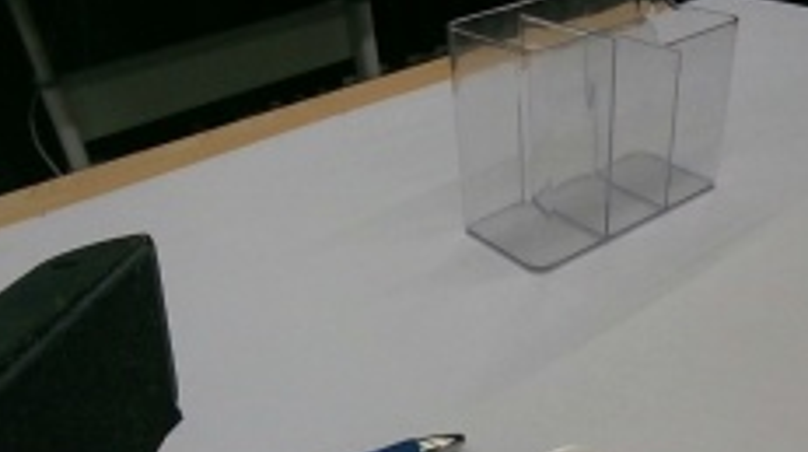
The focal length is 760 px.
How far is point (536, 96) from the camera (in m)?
0.298
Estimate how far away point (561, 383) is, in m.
0.288
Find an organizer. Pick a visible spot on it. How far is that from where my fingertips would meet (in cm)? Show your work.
Where the fingertips would meet: pixel (495, 268), depth ≈ 10.8 cm
Organizer: pixel (592, 64), depth ≈ 29.6 cm
Forward = object depth - fingertip depth = 29.6 - 10.8 = 18.8 cm
Right of the fingertips ≈ 4.6 cm
Down from the fingertips ≈ -8.8 cm
Distance = sqrt(forward^2 + right^2 + down^2) = sqrt(18.8^2 + 4.6^2 + (-8.8)^2) = 21.3 cm
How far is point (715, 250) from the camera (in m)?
0.353
